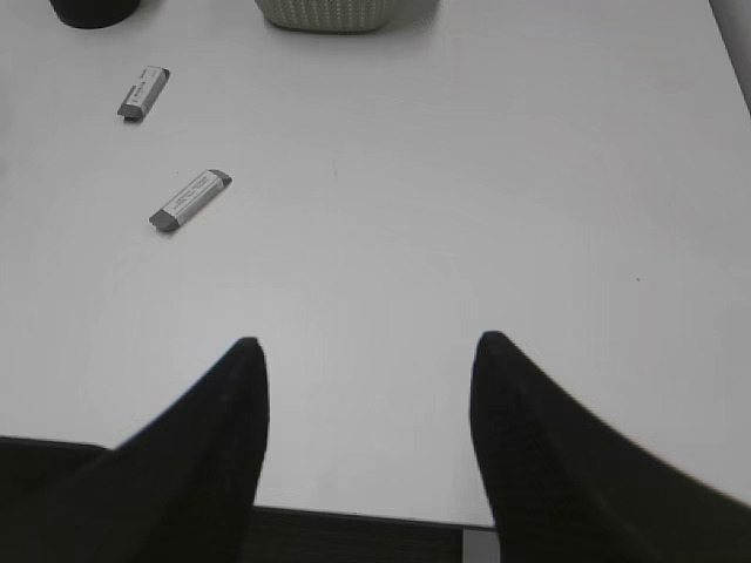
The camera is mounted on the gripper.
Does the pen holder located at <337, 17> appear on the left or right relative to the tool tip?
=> left
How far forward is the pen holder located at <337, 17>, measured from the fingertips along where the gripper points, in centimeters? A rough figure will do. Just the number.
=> 44
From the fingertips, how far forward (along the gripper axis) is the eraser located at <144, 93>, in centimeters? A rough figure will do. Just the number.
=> 38
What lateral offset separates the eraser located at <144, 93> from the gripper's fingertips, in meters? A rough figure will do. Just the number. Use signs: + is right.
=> -0.17
